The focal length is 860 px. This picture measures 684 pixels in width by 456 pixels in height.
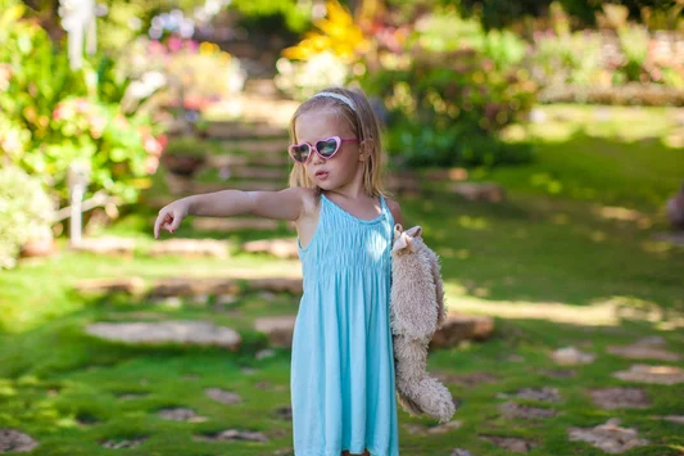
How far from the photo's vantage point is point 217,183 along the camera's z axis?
9955mm

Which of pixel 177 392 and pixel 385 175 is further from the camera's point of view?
pixel 177 392

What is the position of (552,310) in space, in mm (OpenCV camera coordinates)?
(1552, 606, 6338)

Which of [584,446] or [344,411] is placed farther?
[584,446]

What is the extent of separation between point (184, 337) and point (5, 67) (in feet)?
13.1

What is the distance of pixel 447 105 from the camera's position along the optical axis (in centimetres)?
1392

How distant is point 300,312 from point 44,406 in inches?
77.7

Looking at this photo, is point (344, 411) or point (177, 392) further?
point (177, 392)

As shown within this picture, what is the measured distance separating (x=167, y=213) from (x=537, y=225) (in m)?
8.15

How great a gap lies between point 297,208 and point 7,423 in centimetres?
200

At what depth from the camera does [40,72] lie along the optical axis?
760 cm

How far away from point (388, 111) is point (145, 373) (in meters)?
10.1

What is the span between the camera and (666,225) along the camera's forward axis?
10067 mm

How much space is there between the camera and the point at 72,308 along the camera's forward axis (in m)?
5.88

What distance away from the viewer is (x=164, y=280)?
20.6 feet

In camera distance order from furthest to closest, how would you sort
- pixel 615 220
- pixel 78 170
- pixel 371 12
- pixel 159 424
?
pixel 371 12 > pixel 615 220 > pixel 78 170 > pixel 159 424

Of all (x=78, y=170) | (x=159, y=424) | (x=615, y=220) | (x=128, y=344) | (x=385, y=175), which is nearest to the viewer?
(x=385, y=175)

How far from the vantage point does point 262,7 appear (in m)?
20.6

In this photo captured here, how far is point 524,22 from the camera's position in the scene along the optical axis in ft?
19.5

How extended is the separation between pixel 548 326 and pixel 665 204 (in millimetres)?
6238

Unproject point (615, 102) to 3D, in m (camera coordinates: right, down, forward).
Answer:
(5.89, -2.71, 18.53)

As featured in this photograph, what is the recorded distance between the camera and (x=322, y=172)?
2.64 meters

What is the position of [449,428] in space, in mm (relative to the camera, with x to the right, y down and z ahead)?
(481, 893, 3835)
